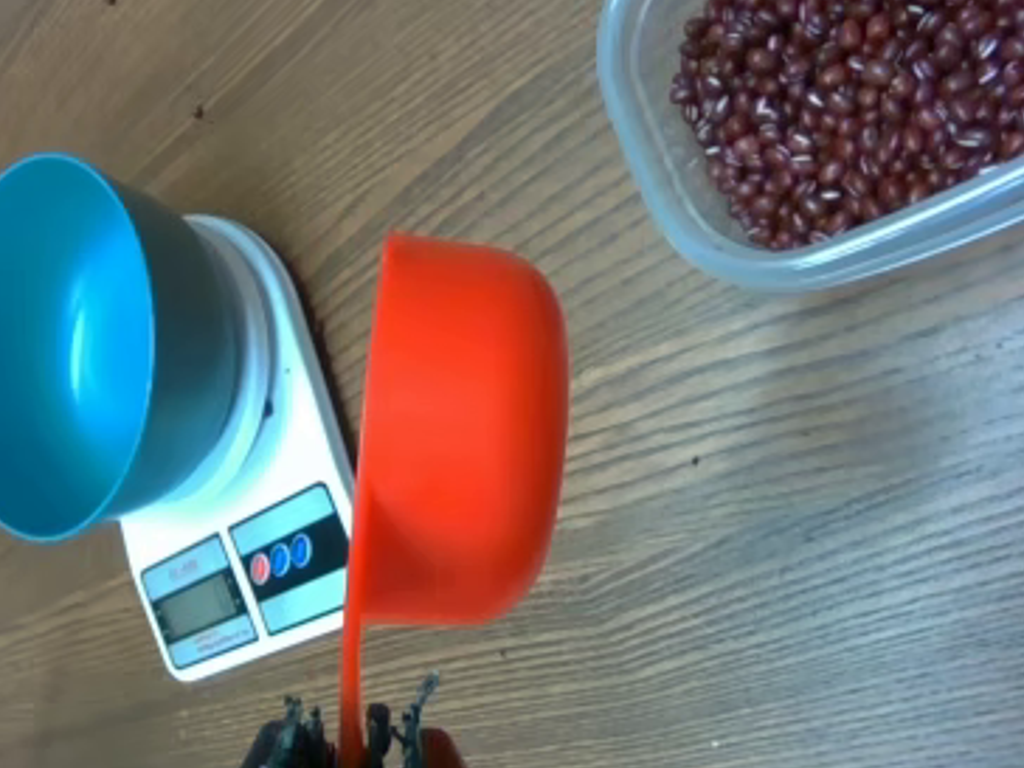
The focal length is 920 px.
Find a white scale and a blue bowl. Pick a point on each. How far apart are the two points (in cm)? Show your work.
White scale: pixel (240, 541), depth: about 43.4 cm
Blue bowl: pixel (91, 341), depth: about 46.7 cm
Difference across the image: about 12.8 cm
Depth difference = 46.7 - 43.4 = 3.3 cm
Straight-line distance = sqrt(difference across the image^2 + depth difference^2) = sqrt(12.8^2 + 3.3^2) = 13.2 cm
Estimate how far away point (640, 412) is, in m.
0.336
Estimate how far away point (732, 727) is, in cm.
31.6
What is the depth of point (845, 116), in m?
0.250
